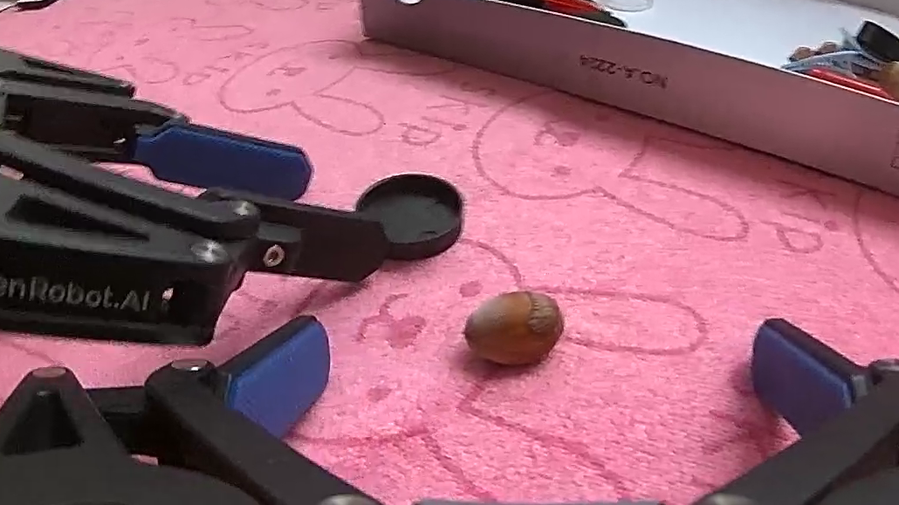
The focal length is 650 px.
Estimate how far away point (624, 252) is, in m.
0.193
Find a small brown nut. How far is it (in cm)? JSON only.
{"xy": [515, 328], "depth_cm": 15.1}
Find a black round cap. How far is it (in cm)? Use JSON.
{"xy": [418, 209], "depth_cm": 20.2}
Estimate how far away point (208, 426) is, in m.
0.070
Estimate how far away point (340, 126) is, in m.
0.253
